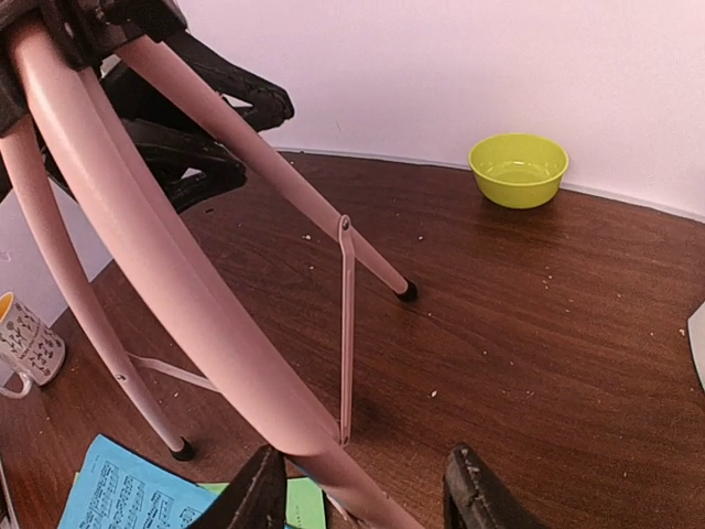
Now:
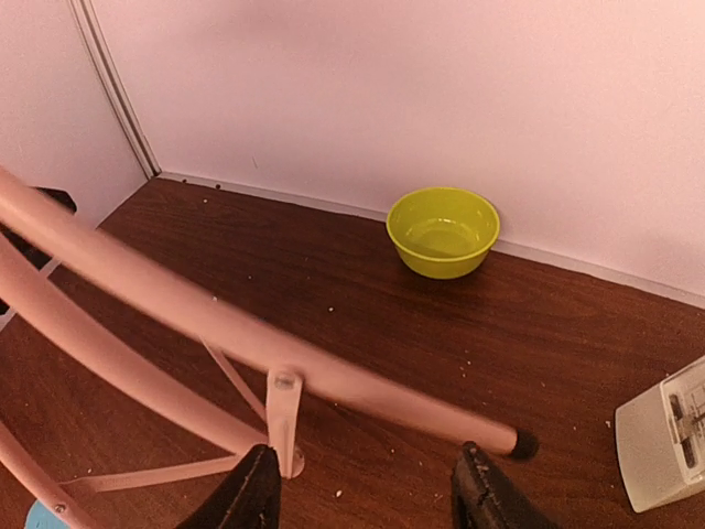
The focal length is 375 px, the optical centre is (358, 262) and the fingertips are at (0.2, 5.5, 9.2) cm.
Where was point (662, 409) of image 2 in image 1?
out of view
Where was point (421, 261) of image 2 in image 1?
[498, 187]
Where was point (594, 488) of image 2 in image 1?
[674, 390]
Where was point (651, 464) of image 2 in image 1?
out of view
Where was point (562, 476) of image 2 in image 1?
[644, 377]
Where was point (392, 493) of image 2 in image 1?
[486, 391]
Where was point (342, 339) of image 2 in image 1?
[432, 261]
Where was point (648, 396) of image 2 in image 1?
out of view
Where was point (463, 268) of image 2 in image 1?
[537, 197]
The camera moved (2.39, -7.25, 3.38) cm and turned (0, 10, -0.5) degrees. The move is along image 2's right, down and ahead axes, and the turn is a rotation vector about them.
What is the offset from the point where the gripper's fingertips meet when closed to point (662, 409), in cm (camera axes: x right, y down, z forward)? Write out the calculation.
Same point in image 1: out of view, so can't triangulate
Depth by eye ≈ 18.6 cm
Right of the camera ≈ 21.3 cm
Down from the camera ≈ 10.3 cm
Offset = (right, down, depth) − fingertips = (21.3, 10.3, 18.6) − (0.2, 5.5, 9.2) = (21.1, 4.8, 9.4) cm
Would the fingertips close on that exact spot? no
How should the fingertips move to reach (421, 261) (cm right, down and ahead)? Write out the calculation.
Same point in image 1: (498, 187)
Lens distortion: too large to triangulate
Depth by eye ≈ 33.7 cm
Right of the camera ≈ 5.8 cm
Down from the camera ≈ 0.0 cm
Offset = (right, down, depth) − fingertips = (5.8, 0.0, 33.7) − (0.2, 5.5, 9.2) = (5.6, -5.5, 24.5) cm
Would the fingertips close on that exact spot? no
